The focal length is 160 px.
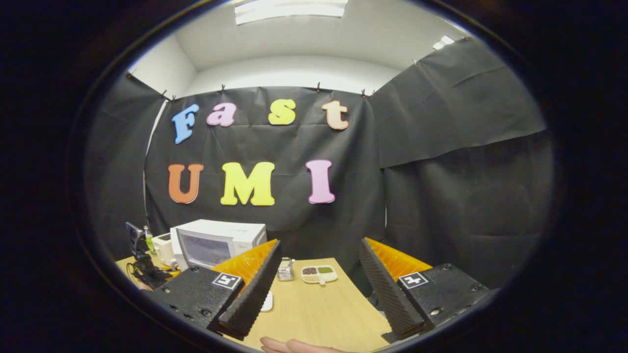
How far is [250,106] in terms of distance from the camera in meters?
0.931

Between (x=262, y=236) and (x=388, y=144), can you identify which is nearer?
(x=262, y=236)

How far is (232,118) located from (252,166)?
0.429m

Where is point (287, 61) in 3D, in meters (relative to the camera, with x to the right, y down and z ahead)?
(-0.300, -1.543, 1.305)

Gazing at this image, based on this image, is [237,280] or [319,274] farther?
[319,274]

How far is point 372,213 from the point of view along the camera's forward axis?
96.7 cm

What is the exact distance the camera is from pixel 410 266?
79 mm

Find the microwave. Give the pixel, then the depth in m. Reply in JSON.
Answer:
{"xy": [221, 240], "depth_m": 0.497}

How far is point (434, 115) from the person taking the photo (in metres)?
0.526

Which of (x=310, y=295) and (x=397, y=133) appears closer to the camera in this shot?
(x=310, y=295)

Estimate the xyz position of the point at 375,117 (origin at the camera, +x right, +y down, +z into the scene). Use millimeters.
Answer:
(470, -533, 1038)

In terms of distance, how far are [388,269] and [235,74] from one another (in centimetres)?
205.8

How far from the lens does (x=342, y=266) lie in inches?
35.94

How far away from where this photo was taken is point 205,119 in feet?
2.810

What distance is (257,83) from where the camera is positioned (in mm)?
1018

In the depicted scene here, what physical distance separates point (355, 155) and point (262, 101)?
0.787 metres

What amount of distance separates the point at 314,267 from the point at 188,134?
4.082 ft

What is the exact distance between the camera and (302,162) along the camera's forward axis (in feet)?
3.141
